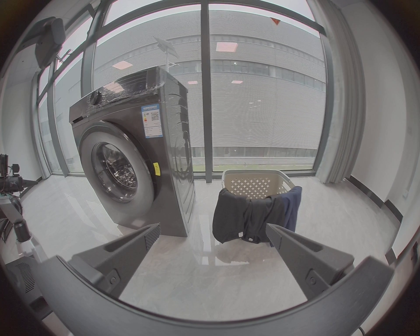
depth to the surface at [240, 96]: 964 mm.
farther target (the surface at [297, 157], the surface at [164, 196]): The surface at [297, 157].
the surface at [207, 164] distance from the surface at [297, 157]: 1135 mm.
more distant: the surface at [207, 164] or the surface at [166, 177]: The surface at [207, 164].
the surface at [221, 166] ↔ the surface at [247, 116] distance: 600 mm.
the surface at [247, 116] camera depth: 1042 mm.
